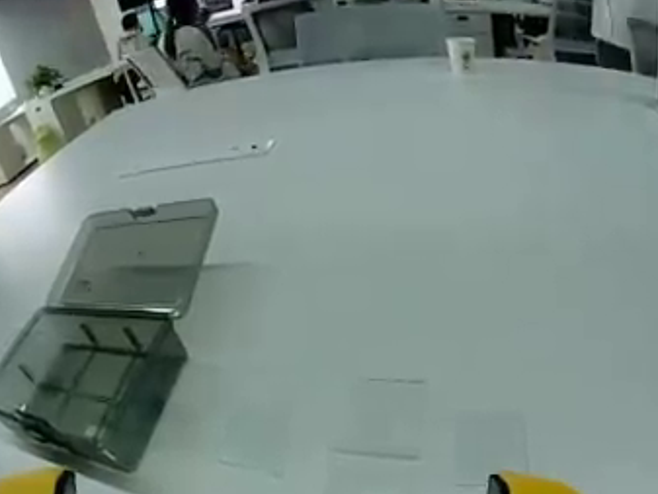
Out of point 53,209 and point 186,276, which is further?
point 53,209

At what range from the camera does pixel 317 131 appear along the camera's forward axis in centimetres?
66.8

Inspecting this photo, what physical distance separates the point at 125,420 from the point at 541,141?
24.25 inches

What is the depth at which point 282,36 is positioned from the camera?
1.938 metres

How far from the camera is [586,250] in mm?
348

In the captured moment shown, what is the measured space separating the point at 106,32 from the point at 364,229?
23.348 feet

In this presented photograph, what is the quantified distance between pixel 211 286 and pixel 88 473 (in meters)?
0.208

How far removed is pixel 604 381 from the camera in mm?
236

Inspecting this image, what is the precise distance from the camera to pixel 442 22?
103.7 centimetres

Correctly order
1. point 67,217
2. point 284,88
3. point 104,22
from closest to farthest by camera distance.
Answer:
1. point 67,217
2. point 284,88
3. point 104,22

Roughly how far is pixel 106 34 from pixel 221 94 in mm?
6329

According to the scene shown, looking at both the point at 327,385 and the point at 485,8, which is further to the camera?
the point at 485,8

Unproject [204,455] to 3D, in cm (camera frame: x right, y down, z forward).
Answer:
(-8.0, 13.8, 23.7)

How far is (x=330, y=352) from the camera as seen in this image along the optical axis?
0.980 feet

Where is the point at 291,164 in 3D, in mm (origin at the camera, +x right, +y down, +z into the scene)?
(-50, -116, 574)

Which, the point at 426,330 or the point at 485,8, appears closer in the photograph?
the point at 426,330

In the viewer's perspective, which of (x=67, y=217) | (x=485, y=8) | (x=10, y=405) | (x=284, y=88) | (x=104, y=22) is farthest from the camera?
(x=104, y=22)

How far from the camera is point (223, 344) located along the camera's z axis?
32.0cm

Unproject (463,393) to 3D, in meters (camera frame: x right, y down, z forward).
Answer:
(0.093, 0.095, 0.254)

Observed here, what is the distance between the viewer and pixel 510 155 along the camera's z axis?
0.518 metres

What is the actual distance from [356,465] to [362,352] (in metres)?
0.090

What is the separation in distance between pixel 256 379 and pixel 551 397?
0.212 meters

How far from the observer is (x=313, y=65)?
114.1cm
